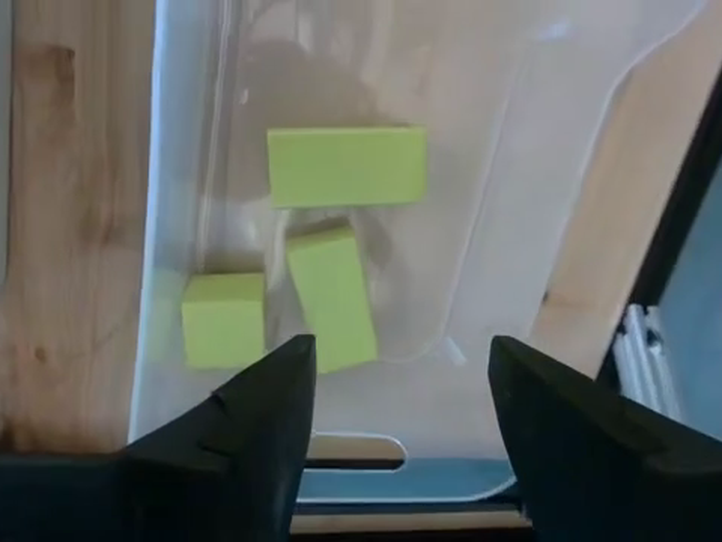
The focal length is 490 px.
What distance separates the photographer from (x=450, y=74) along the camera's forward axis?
197 millimetres

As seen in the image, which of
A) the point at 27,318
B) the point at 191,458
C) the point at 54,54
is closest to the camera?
the point at 191,458

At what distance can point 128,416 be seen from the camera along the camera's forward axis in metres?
0.226

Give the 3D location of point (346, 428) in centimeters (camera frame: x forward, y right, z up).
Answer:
(25.2, -0.7, -8.2)

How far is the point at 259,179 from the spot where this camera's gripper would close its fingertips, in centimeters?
11.8

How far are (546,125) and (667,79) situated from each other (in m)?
0.060

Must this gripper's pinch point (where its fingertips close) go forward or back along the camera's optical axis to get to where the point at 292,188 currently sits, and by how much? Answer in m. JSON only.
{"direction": "forward", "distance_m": 0.076}

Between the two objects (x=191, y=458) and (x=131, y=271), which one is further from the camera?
(x=131, y=271)

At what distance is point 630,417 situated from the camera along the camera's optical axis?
69 millimetres

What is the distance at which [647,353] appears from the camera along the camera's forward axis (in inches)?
10.52

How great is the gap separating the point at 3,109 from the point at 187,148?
61mm

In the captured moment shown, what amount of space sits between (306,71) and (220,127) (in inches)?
1.54

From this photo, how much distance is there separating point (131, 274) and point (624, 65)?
229 mm

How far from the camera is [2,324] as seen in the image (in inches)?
7.87

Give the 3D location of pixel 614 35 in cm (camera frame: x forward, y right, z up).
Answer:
(20.4, 10.7, 10.0)

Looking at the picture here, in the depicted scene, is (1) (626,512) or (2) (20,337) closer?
(1) (626,512)

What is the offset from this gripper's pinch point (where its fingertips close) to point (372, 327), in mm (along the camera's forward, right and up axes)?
(103, -7, -4)

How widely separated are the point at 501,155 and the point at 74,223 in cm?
17.9

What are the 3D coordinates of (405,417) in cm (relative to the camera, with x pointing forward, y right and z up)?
(25.6, 2.3, -7.7)

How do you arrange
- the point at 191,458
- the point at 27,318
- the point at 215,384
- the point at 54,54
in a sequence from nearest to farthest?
the point at 191,458 → the point at 54,54 → the point at 27,318 → the point at 215,384

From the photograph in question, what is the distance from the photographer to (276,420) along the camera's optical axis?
7.0 centimetres

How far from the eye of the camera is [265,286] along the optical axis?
205 millimetres

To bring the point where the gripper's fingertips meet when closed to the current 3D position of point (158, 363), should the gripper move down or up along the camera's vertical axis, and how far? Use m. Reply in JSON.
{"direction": "down", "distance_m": 0.022}

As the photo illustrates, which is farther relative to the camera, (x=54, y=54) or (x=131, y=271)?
(x=131, y=271)

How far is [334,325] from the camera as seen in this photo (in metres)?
0.209

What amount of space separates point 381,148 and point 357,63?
1.41 inches

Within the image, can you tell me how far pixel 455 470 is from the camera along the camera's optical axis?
266 millimetres
